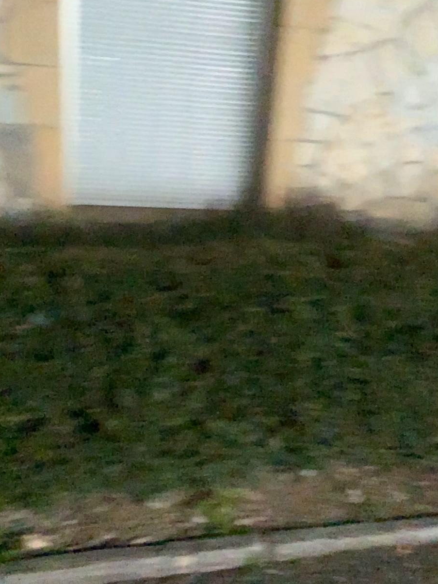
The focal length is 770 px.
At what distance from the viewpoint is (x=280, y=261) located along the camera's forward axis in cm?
204

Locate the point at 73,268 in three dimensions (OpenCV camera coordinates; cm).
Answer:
(-35, -6, 188)

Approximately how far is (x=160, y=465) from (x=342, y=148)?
3291 mm

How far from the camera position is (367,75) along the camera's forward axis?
4.88m

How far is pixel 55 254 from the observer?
1.91 m

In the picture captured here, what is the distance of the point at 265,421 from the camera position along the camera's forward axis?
204 centimetres

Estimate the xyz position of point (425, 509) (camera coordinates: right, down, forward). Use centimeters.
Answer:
(63, 66, 230)

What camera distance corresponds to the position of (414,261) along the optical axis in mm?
2127

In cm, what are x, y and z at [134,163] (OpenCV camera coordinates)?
(-53, -81, 488)

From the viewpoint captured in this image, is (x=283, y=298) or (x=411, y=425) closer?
(x=283, y=298)

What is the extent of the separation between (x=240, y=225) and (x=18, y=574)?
213cm

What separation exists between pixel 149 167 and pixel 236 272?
121 inches

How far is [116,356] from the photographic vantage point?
1898 mm

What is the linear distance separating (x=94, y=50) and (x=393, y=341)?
10.6 ft

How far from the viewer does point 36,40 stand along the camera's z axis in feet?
14.9

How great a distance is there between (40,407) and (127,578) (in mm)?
505

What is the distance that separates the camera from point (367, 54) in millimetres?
4850

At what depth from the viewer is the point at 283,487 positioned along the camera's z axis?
230 centimetres

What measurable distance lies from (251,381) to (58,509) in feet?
2.03
